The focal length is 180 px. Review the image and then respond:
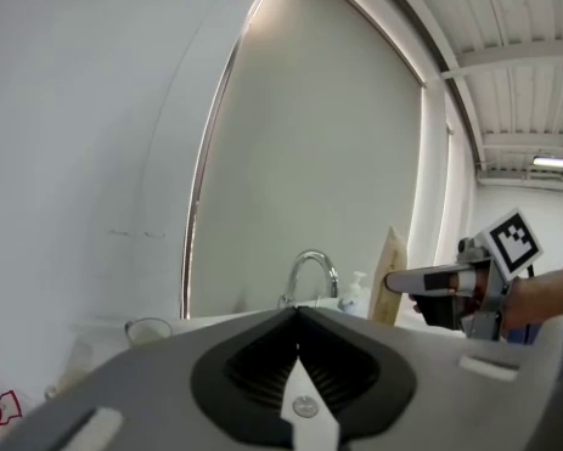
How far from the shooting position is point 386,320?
0.213 metres

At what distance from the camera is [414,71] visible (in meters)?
1.096

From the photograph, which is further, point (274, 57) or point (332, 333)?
point (274, 57)

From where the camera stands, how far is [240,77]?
19.44 inches

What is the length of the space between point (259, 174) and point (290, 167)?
123mm

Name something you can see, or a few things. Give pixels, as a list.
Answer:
- clear glass cup (146,330)

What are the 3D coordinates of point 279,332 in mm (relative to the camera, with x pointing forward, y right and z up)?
(88, -2, -56)

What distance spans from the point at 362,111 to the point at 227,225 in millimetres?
874

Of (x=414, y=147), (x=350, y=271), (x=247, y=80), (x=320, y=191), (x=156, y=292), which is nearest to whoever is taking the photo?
(x=156, y=292)

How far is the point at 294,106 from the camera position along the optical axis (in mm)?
610

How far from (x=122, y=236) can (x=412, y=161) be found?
5.496 ft

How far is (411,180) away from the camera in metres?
1.192

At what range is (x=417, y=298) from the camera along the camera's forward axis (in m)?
0.201

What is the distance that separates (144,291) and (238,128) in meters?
0.508

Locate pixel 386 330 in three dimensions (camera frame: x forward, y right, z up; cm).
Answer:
(7.5, 5.0, -5.1)

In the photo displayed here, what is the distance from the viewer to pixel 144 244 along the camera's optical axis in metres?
0.321

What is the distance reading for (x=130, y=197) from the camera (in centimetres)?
29.9

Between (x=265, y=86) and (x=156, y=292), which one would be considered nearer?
(x=156, y=292)
